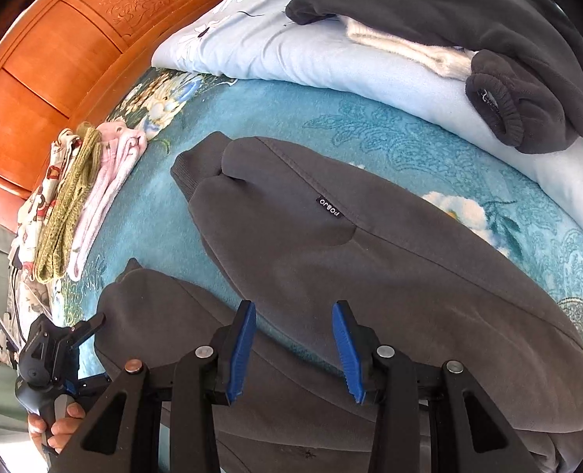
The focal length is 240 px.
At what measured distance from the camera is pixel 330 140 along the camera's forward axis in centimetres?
23.6

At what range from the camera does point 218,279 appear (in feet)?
0.741

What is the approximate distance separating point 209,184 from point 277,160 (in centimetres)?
7.3

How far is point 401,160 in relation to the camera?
203 millimetres

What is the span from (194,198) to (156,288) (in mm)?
105

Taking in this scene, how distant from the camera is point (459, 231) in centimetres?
14.7

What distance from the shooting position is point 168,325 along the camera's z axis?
19.9 cm

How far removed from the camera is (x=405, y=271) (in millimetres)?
159

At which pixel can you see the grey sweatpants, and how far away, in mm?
(332, 251), 179 mm

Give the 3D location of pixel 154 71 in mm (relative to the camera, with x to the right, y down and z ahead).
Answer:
(-406, -498, 499)

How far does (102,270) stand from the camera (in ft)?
0.977

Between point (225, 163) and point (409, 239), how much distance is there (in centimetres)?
17.9

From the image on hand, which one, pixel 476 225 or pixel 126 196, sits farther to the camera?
pixel 126 196

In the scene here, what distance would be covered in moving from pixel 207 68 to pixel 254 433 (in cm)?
50.7

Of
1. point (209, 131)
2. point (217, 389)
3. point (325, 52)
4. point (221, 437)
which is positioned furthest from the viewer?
point (209, 131)

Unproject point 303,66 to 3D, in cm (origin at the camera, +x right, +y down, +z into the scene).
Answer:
(1.4, -20.7, 23.8)

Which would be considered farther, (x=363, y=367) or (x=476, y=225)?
(x=476, y=225)

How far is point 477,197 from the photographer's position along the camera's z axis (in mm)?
167
